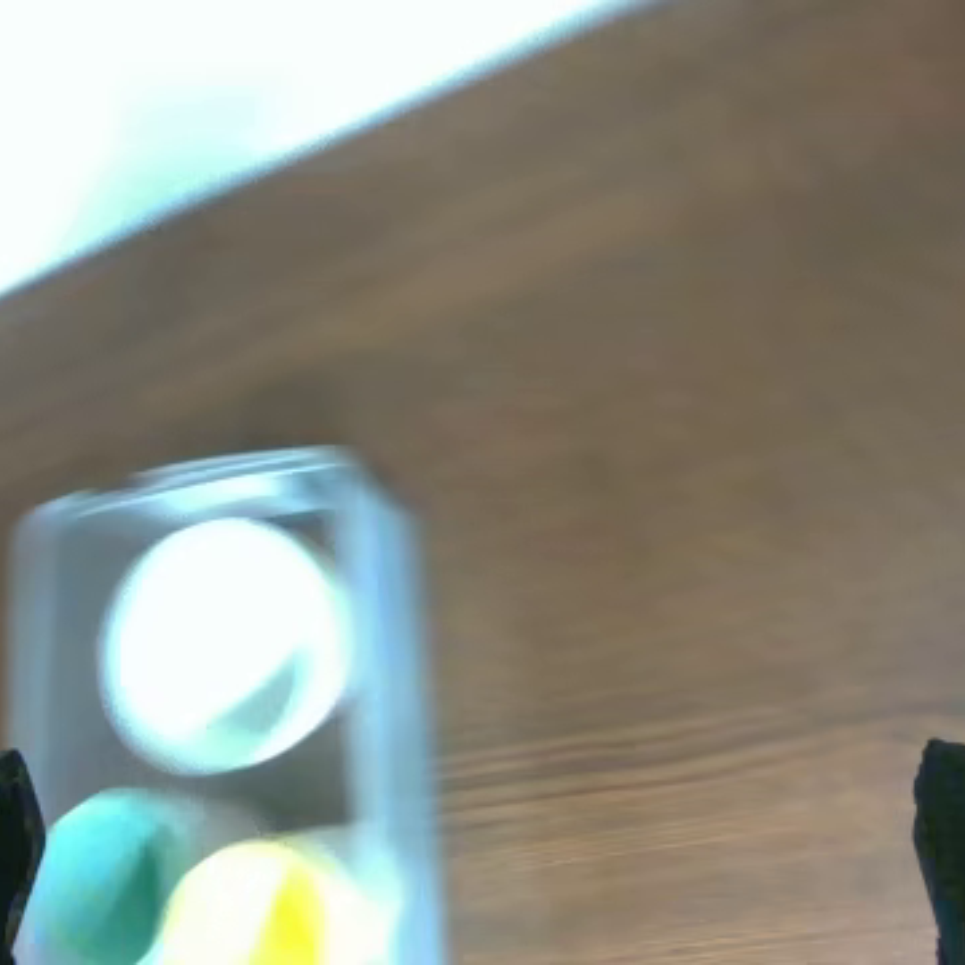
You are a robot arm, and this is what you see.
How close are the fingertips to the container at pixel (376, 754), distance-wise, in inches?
11.5
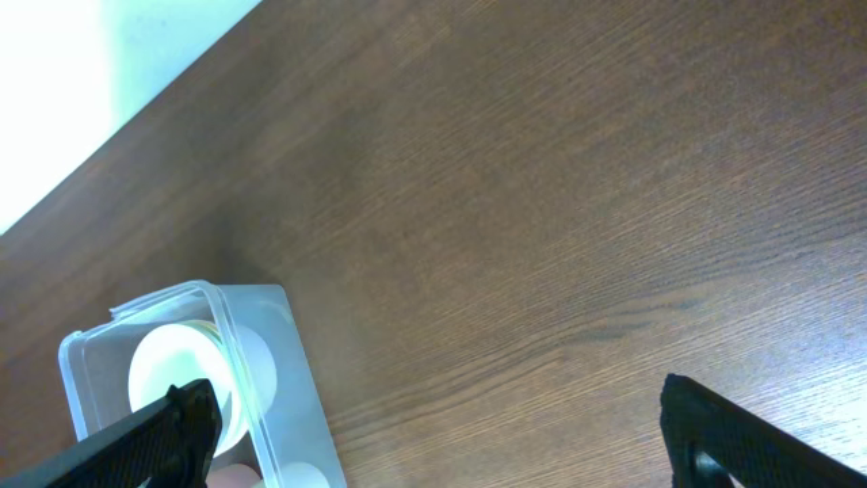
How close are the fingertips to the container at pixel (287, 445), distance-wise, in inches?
11.8
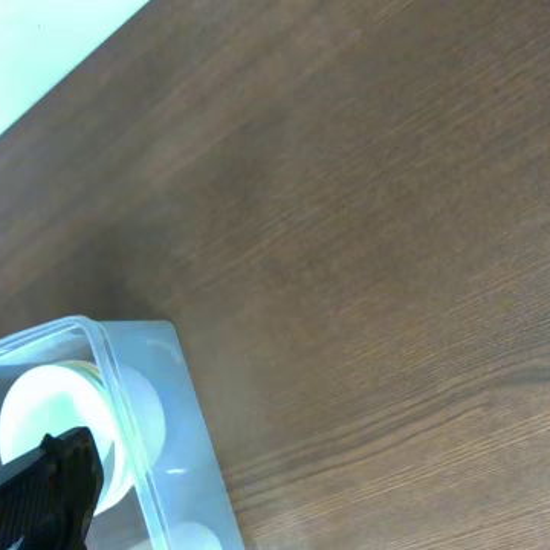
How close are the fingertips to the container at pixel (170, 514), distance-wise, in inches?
11.1
